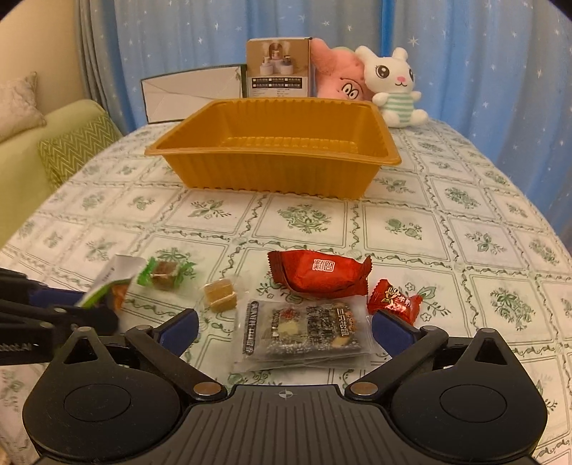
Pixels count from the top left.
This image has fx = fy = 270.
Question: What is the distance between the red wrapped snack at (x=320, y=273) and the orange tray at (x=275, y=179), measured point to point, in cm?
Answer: 15.0 cm

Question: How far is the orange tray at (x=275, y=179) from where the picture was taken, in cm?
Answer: 27.8 cm

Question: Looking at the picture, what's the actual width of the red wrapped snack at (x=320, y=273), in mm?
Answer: 28 mm

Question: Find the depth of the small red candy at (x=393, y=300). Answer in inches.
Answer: 6.5 in

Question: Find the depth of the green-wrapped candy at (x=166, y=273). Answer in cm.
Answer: 19.1 cm

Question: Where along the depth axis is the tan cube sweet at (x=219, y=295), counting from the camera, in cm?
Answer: 18.0 cm

